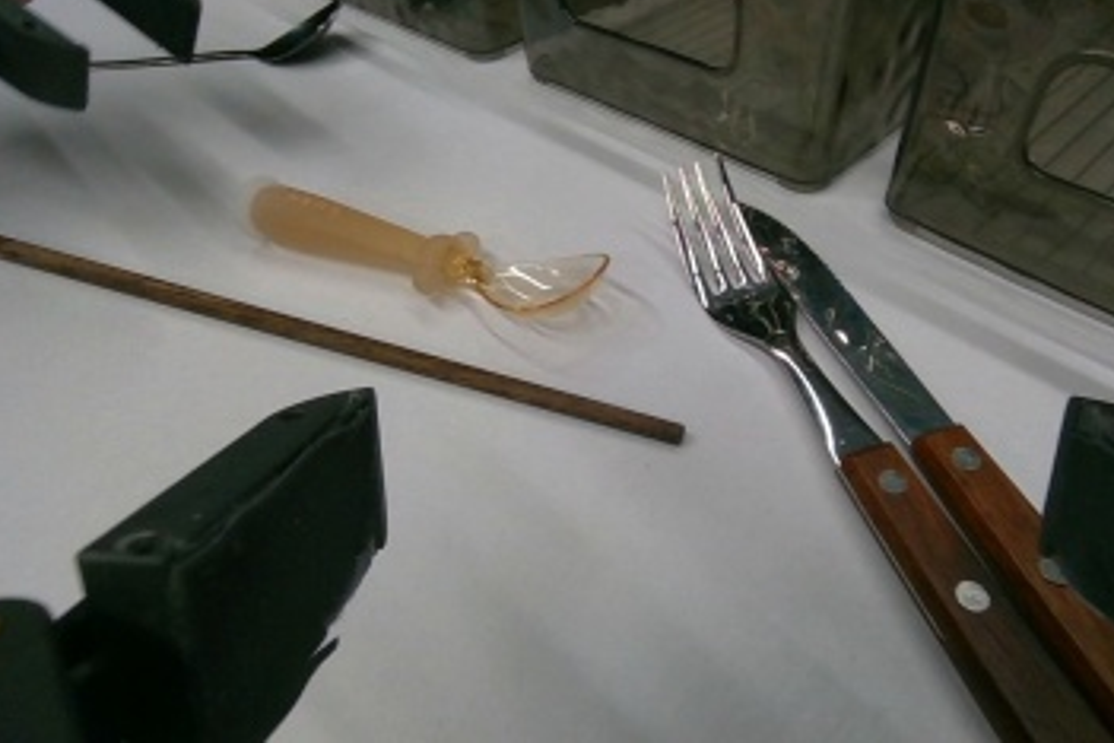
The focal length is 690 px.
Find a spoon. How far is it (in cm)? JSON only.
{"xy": [306, 223], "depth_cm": 21.3}
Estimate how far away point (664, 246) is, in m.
0.21
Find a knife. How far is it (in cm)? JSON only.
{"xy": [1106, 665], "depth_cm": 11.5}
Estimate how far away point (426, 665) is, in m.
0.13
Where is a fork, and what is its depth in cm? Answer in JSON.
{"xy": [1029, 703], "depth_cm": 11.3}
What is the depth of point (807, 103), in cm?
20.9
